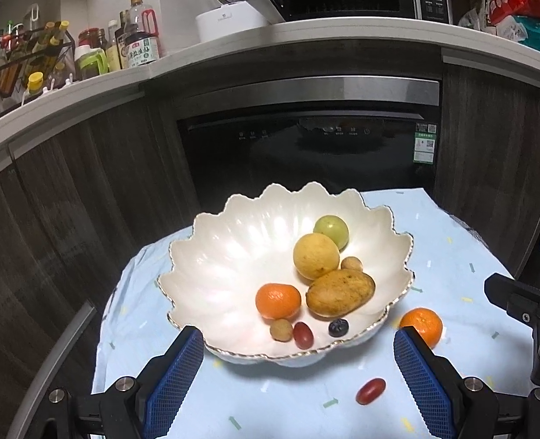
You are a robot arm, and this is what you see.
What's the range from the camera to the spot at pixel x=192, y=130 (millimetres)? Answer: 617
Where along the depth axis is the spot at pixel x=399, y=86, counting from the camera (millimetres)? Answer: 416
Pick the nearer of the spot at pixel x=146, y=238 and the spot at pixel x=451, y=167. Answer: spot at pixel x=451, y=167
